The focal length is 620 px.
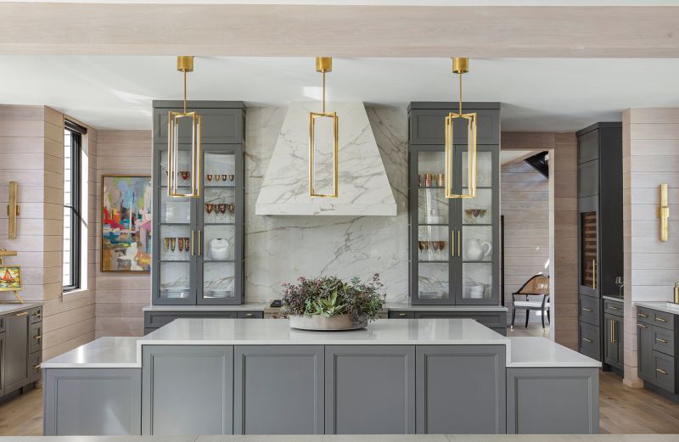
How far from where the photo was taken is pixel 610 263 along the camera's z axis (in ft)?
22.0

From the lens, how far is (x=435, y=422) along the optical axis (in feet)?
11.7

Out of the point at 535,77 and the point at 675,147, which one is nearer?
the point at 535,77

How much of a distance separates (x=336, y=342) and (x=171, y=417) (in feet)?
3.36

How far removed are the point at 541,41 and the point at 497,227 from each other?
10.6ft

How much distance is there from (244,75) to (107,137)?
3.10 meters

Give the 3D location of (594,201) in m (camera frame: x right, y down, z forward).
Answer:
(2.80, -0.21, 6.84)

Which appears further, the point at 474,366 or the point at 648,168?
the point at 648,168

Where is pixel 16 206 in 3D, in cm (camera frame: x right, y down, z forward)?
(-298, -13, 575)

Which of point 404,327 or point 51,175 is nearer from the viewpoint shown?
point 404,327

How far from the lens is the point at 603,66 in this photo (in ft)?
15.0

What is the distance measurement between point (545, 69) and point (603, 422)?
2.73m

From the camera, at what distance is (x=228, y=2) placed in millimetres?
3266

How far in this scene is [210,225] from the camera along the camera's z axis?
19.1 ft

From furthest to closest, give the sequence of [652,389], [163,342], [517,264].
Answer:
[517,264]
[652,389]
[163,342]

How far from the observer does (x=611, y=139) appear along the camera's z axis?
6699 mm

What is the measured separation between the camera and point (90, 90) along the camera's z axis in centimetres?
531

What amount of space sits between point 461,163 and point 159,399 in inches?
138

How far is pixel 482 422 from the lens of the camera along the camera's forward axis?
3.57 meters

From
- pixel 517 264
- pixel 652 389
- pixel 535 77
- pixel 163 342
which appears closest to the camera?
pixel 163 342

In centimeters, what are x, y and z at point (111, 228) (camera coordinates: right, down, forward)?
(-264, 9, 723)

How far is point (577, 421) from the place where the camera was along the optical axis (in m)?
3.56

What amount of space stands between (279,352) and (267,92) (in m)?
2.66
